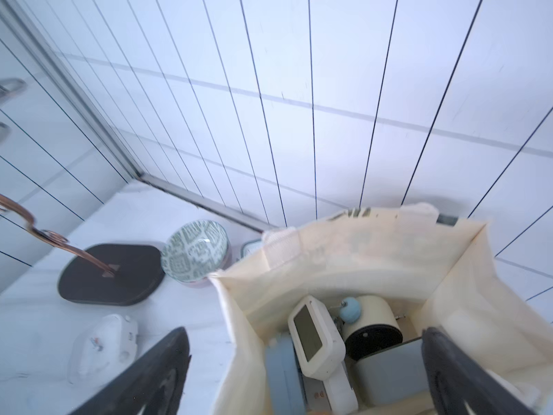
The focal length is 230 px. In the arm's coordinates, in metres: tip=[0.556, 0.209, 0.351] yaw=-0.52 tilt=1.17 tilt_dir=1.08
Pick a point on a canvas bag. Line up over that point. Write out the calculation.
Canvas bag: at (341, 258)
Going straight down, the gripper lands at: (317, 393)
Error right in the image ≈ 0.034 m
Error up in the image ≈ 0.122 m
Image right, in the arm's axes = (cos(yaw), sin(yaw)) = (cos(-0.52), sin(-0.52)) = (0.868, -0.497)
Image up, in the arm's axes = (-sin(yaw), cos(yaw)) = (0.497, 0.868)
Move = error right · image right + error up · image up = 0.034 · (0.868, -0.497) + 0.122 · (0.497, 0.868) = (0.090, 0.089) m
Target = tip + move = (0.556, 0.209) + (0.090, 0.089) = (0.646, 0.298) m
Distance to move = √(0.090² + 0.089²) = 0.127 m
Lined up before moving (within 0.02 m)? 0.127 ≥ 0.02, so no
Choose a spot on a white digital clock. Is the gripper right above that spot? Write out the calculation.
White digital clock: at (315, 333)
Going straight down, the gripper lands at: (317, 393)
Error right in the image ≈ -0.002 m
Error up in the image ≈ 0.051 m
Image right, in the arm's axes = (cos(yaw), sin(yaw)) = (cos(-0.52), sin(-0.52)) = (0.868, -0.497)
Image up, in the arm's axes = (-sin(yaw), cos(yaw)) = (0.497, 0.868)
Move = error right · image right + error up · image up = -0.002 · (0.868, -0.497) + 0.051 · (0.497, 0.868) = (0.024, 0.045) m
Target = tip + move = (0.556, 0.209) + (0.024, 0.045) = (0.580, 0.254) m
Distance to move = √(0.024² + 0.045²) = 0.051 m
Lined up (within 0.02 m)? 0.051 ≥ 0.02, so no
